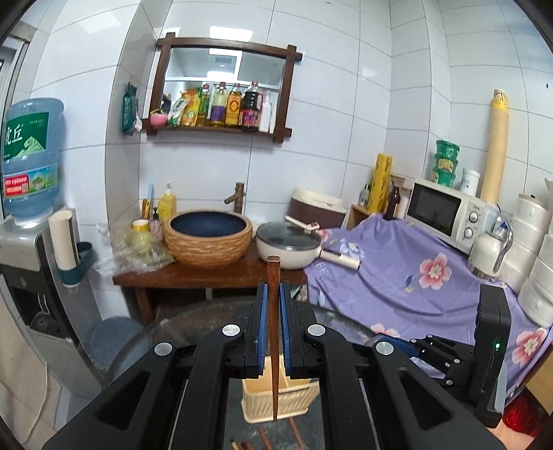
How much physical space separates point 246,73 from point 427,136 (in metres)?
1.05

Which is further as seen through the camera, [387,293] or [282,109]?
[282,109]

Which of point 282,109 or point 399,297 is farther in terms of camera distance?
point 282,109

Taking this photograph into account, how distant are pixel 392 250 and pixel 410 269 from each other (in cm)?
14.6

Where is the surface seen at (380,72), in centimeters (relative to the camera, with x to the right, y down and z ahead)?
(71.0, -105.0, 111.6)

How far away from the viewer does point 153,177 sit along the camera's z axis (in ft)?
3.29

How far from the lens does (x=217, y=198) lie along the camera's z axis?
1148 millimetres

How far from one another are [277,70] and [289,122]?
1.034 feet

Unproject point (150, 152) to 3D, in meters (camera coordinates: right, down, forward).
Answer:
(-0.642, -0.376, 0.958)

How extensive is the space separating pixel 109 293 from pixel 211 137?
2.936 ft

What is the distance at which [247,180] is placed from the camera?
45.72 inches

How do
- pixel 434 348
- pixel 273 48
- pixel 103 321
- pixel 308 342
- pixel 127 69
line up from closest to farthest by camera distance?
pixel 308 342, pixel 434 348, pixel 127 69, pixel 103 321, pixel 273 48

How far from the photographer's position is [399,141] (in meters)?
1.18

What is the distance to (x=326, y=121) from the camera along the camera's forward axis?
116.0cm

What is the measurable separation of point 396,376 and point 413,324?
0.90 meters

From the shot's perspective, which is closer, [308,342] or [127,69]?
[308,342]

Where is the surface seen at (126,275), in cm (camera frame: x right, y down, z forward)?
(-57.2, 18.8, 68.7)

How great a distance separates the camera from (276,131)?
3.443 ft

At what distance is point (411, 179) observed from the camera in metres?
1.10

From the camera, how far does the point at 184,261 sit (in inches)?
31.61

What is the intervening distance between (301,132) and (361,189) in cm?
55.9

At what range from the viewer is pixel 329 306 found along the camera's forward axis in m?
0.87

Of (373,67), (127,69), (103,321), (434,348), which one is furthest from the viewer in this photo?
(373,67)
